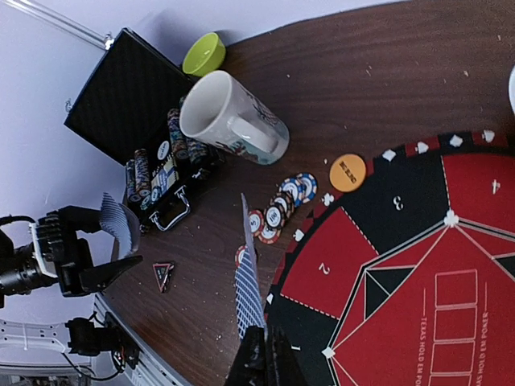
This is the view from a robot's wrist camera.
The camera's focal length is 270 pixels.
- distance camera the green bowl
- 58.2 centimeters
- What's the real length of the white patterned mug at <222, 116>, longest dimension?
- 15.4 centimeters
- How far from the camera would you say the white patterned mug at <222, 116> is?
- 29.0 centimeters
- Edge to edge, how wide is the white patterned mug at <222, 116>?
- 7.6 centimeters
